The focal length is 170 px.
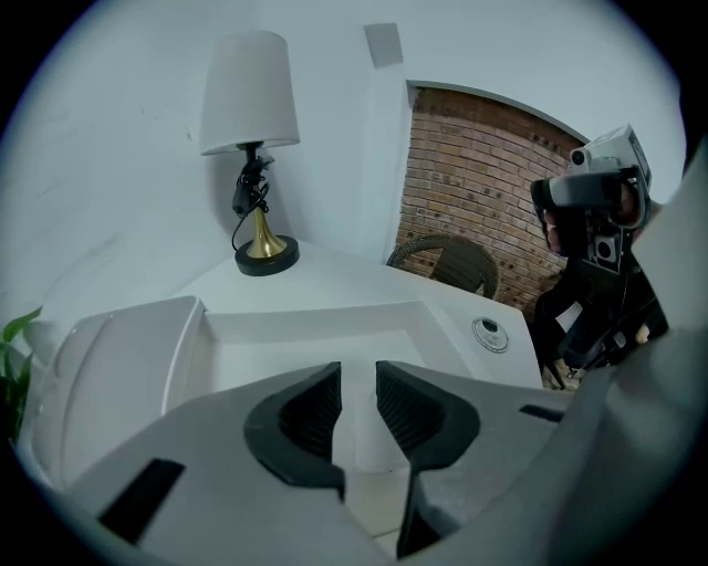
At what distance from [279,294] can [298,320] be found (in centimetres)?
11.3

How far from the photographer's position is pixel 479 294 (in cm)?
66.4

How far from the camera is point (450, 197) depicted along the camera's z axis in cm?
90.1

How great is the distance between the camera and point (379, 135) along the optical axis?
689 millimetres

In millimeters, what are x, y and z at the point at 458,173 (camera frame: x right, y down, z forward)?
(614, -652, 802)

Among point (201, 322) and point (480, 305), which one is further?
point (480, 305)

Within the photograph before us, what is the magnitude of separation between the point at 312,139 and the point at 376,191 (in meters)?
0.531

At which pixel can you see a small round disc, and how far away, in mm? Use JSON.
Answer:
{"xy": [491, 334], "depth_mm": 214}

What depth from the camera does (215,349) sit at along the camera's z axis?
0.139m

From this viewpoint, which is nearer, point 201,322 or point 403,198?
point 201,322

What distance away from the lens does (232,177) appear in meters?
0.265

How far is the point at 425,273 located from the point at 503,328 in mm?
1119

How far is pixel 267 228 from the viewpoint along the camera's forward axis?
29.1cm

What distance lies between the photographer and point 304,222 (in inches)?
21.07

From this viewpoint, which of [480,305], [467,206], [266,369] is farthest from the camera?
[467,206]

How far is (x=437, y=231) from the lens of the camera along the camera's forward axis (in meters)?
1.062

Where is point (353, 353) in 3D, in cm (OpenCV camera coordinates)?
(-0.3, 8.2, 18.1)

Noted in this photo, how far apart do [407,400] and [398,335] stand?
0.137 meters

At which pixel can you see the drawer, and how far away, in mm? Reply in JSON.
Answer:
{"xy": [331, 336], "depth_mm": 188}
